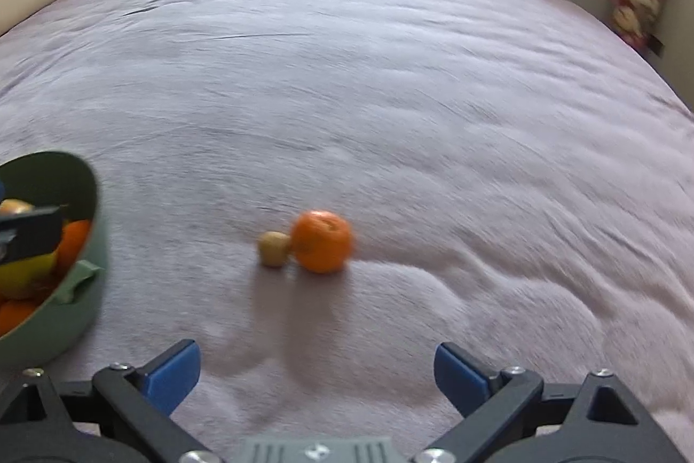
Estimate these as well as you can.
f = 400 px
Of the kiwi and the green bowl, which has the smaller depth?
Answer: the green bowl
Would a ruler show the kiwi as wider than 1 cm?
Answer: yes
